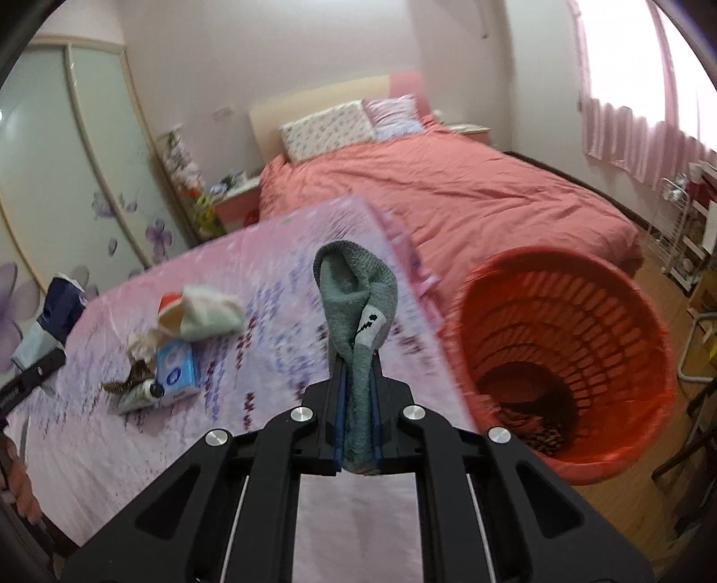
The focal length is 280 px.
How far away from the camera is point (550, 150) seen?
1.871 metres

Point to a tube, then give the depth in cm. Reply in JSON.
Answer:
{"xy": [138, 395], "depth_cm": 20.3}

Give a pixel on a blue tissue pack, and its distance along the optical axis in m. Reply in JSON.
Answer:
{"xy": [177, 368], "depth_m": 0.230}

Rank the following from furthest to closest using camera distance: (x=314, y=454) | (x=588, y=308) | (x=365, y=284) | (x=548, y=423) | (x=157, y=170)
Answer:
(x=157, y=170) > (x=548, y=423) > (x=588, y=308) > (x=365, y=284) > (x=314, y=454)

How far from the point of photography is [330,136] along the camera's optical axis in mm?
1747

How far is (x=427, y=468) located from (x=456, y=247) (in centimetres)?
71.5

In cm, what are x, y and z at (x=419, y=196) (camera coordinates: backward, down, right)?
(-102.0, -37.5, 24.1)

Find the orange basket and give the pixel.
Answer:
(627,341)

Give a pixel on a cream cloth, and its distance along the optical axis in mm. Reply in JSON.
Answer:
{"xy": [208, 313], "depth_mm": 259}

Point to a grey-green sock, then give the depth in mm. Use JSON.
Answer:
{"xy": [359, 323], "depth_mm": 120}

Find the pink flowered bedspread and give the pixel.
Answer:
[134, 430]

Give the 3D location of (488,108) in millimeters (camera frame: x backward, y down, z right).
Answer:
(-2052, -1803, 1276)

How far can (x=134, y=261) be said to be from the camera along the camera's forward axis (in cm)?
126.8

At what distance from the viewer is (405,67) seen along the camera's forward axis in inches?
67.90

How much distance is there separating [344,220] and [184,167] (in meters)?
1.971

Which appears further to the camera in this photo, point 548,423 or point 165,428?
point 548,423

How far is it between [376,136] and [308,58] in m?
0.877

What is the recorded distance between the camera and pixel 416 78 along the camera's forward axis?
175.3 centimetres

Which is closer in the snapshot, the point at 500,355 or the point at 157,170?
the point at 500,355

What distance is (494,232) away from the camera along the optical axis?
0.717m

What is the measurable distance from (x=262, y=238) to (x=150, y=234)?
1630mm

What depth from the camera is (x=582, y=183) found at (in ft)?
5.523

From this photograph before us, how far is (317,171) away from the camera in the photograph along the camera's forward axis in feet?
5.018
